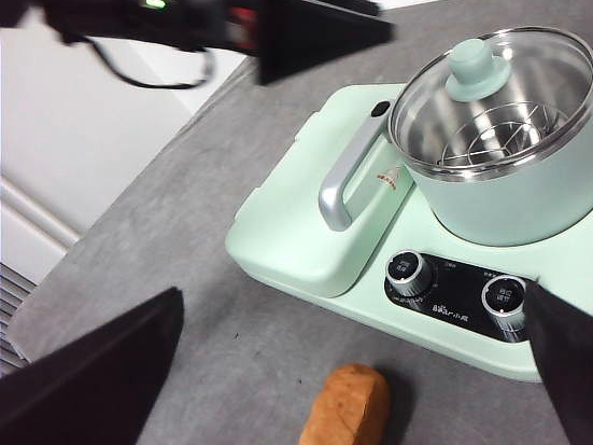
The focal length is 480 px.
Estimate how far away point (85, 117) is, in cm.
147.6
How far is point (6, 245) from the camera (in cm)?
139.9
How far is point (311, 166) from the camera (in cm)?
53.0
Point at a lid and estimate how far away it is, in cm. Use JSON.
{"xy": [503, 99], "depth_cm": 38.1}
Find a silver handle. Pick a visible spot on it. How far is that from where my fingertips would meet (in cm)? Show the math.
Where the fingertips would meet: at (357, 301), depth ≈ 12.3 cm
Silver handle: at (330, 196), depth ≈ 42.3 cm
Ahead = object depth - fingertip depth = 42.3 - 12.3 = 30.0 cm
Right of the fingertips ≈ -2.0 cm
Down from the fingertips ≈ -1.9 cm
Straight-line distance = sqrt(ahead^2 + right^2 + down^2) = sqrt(30.0^2 + (-2.0)^2 + (-1.9)^2) = 30.1 cm
